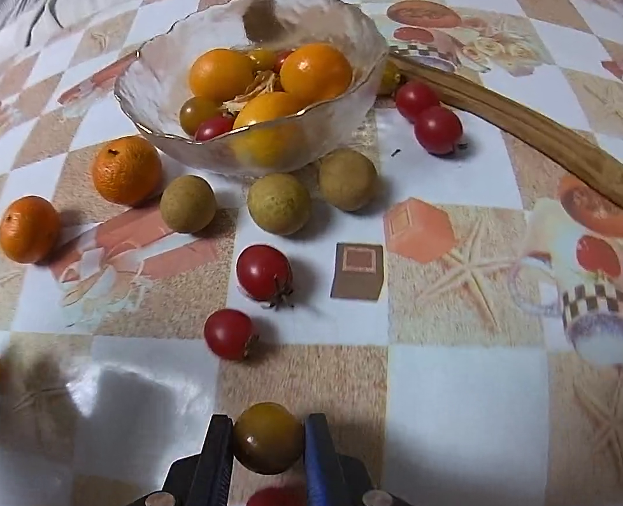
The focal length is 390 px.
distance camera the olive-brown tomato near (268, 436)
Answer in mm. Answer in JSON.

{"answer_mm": 102}

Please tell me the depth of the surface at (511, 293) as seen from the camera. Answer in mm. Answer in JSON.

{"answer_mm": 146}

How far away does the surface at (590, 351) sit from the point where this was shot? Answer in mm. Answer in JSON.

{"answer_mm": 130}

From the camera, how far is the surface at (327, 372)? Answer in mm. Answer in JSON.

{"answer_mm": 141}

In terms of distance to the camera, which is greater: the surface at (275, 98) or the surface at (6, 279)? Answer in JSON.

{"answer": "surface at (6, 279)"}

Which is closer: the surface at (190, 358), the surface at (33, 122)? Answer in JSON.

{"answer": "surface at (190, 358)"}

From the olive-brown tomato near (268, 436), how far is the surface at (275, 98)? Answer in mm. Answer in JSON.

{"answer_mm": 135}

